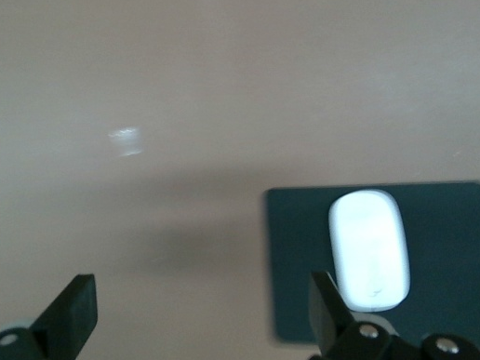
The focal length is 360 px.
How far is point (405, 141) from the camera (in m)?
0.34
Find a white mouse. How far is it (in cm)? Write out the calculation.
Position in the image: (369, 252)
Edges: (361, 191), (377, 311)
Apparent size = √((377 - 361)² + (311 - 191)²) = 121 px
Actual size ≈ 11.8 cm
Depth = focal length × actual size / apparent size = 360 × 11.8 / 121 = 35.1 cm
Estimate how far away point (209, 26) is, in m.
0.37
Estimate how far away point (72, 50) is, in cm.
40.6
